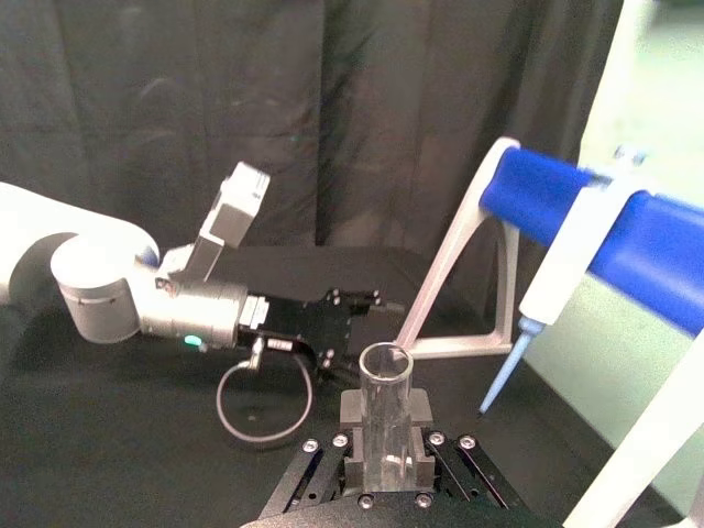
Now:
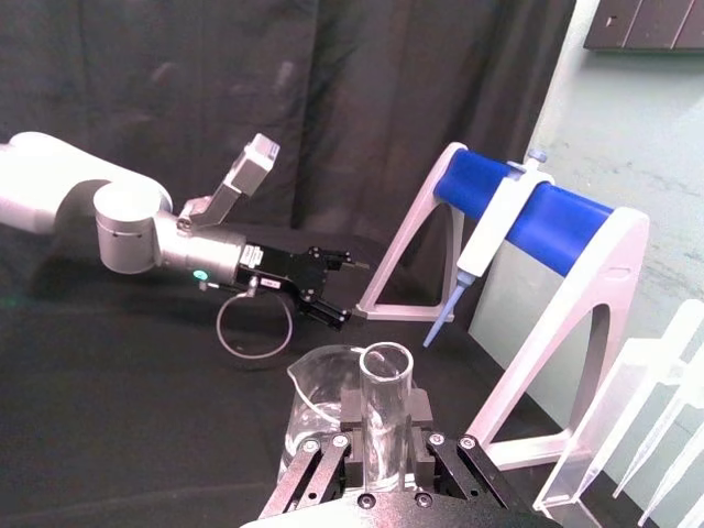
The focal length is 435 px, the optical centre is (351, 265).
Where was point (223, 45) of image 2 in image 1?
[221, 48]
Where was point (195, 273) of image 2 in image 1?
[186, 339]
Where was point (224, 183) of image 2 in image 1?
[202, 233]
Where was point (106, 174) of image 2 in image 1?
[72, 225]
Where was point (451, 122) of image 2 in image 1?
[491, 107]
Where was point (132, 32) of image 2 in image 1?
[119, 45]
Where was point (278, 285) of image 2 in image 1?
[290, 346]
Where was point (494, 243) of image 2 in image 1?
[572, 280]
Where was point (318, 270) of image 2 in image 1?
[339, 321]
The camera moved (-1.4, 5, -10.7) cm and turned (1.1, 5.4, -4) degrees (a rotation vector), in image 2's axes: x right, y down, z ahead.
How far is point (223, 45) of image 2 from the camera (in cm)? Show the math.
In image 1: (221, 48)
Lens distortion: small
With the camera's turn undone = (221, 48) rotated by (-1.1, -5.4, 4) degrees = (192, 42)
Parallax in x = 192 - 223 = -31 px
Pixels from centre = 192 - 351 = -159 px
Depth = (focal length × move right - pixels from centre × move ahead) / parallax = (435 × (-1.4) - (-159) × (-10.7)) / (-31) = (-609 - 1701.3) / (-31) = -2310.3 / (-31) = 74.5 cm
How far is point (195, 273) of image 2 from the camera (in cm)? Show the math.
In image 1: (186, 339)
Lens distortion: small
With the camera's turn undone = (186, 339) rotated by (-1.1, -5.4, 4) degrees = (131, 337)
Parallax in x = 131 - 195 = -64 px
Pixels from centre = 131 - 351 = -220 px
Depth = (focal length × move right - pixels from centre × move ahead) / parallax = (435 × (-1.4) - (-220) × (-10.7)) / (-64) = (-609 - 2354) / (-64) = -2963 / (-64) = 46.3 cm
